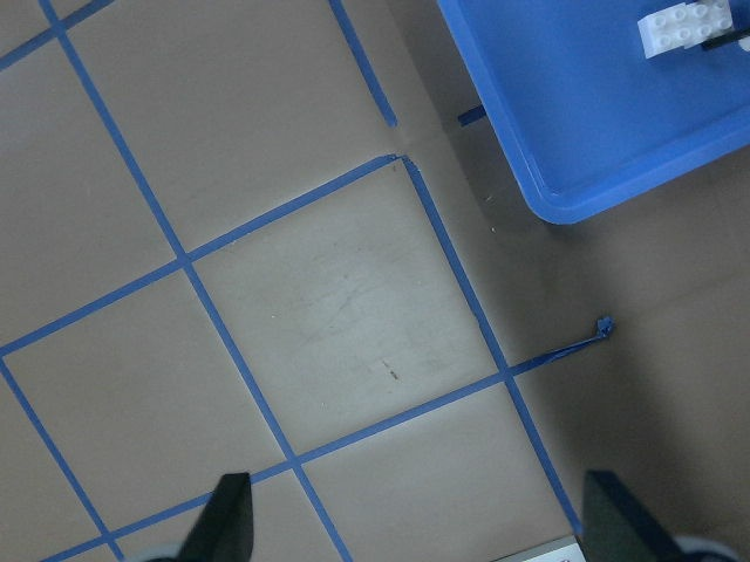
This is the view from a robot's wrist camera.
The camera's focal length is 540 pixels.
Camera-to-blue tray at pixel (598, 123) range? -> ~48.3 cm
The blue tray sits on which side of the fingers, left or right? -> right
